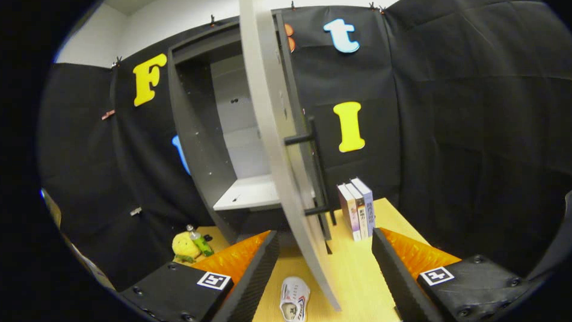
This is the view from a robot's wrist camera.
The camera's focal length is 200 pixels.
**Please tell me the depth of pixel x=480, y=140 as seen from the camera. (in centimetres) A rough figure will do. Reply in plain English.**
Looks like 52 cm.

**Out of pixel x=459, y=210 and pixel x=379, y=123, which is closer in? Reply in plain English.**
Pixel x=459, y=210 sits closer.

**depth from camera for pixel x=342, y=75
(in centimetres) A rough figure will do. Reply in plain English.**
Somewhere near 95 cm.

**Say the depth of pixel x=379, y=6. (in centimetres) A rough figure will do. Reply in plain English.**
Roughly 79 cm.

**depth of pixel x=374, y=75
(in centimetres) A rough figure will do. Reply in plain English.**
Approximately 94 cm.

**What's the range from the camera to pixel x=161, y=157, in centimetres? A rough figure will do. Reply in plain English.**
About 94 cm from the camera.

